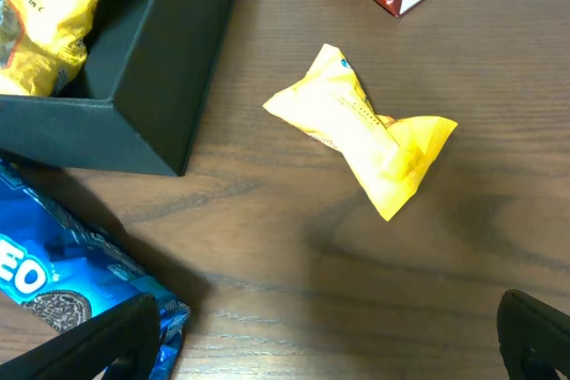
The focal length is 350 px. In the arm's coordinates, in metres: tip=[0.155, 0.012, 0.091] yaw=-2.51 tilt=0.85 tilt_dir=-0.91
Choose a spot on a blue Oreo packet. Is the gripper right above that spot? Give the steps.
Blue Oreo packet: pixel (51, 261)
Where the gripper would land: (328, 332)
Gap right in the picture ≈ -0.133 m
Gap up in the picture ≈ 0.029 m
Picture right, in the arm's axes = (cos(yaw), sin(yaw)) = (cos(-2.51), sin(-2.51)) = (-0.807, -0.590)
Picture up, in the arm's axes = (-sin(yaw), cos(yaw)) = (0.590, -0.807)
Move = gap right × picture right + gap up × picture up = -0.133 × (-0.807, -0.590) + 0.029 × (0.590, -0.807) = (0.124, 0.055) m
Goal = tip + move = (0.155, 0.012) + (0.124, 0.055) = (0.279, 0.067) m
Distance to move = √(0.124² + 0.055²) = 0.136 m
Lined up (within 0.02 m)? 0.136 ≥ 0.02, so no
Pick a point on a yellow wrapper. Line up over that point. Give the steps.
Yellow wrapper: pixel (388, 148)
Where the gripper would land: (328, 332)
Gap right in the picture ≈ 0.033 m
Gap up in the picture ≈ 0.091 m
Picture right, in the arm's axes = (cos(yaw), sin(yaw)) = (cos(-2.51), sin(-2.51)) = (-0.807, -0.590)
Picture up, in the arm's axes = (-sin(yaw), cos(yaw)) = (0.590, -0.807)
Move = gap right × picture right + gap up × picture up = 0.033 × (-0.807, -0.590) + 0.091 × (0.590, -0.807) = (0.027, -0.093) m
Goal = tip + move = (0.155, 0.012) + (0.027, -0.093) = (0.182, -0.081) m
Distance to move = √(0.027² + (-0.093)²) = 0.097 m
Lined up already (within 0.02 m)? 0.097 ≥ 0.02, so no
